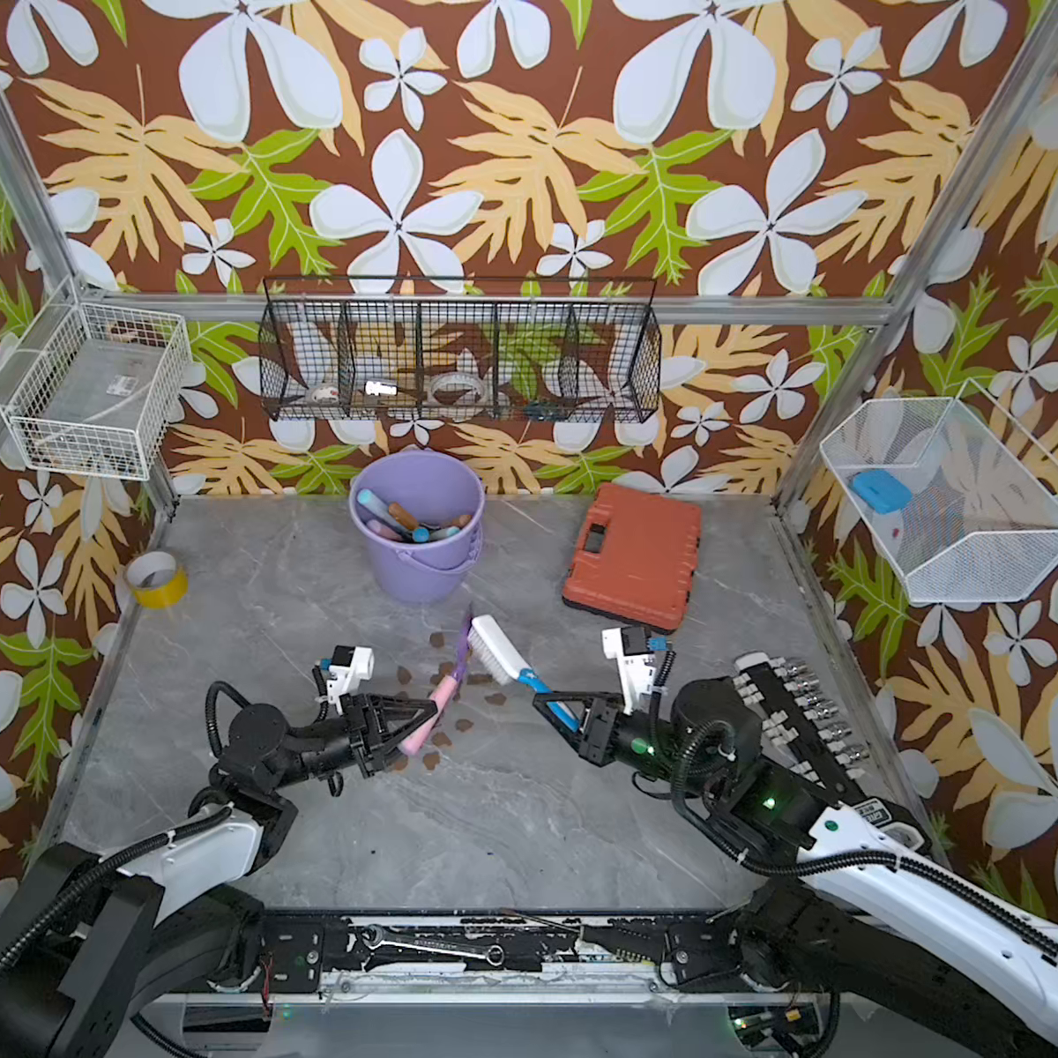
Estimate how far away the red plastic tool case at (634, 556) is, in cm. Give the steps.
Real size ≈ 20.5 cm
Edge pixels: (573, 540), (696, 571)
Size in the image = √((696 − 573)² + (571 − 540)²) = 127 px
Focal length ≈ 650 px
Depth = focal length × real size ÷ size in the image = 650 × 20.5 ÷ 127 = 104.9 cm
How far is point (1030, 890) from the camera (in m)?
0.74
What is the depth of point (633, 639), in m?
0.68
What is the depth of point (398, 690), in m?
0.98
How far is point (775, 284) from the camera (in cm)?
93.0
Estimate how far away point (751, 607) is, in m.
1.08
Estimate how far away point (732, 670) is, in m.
1.00
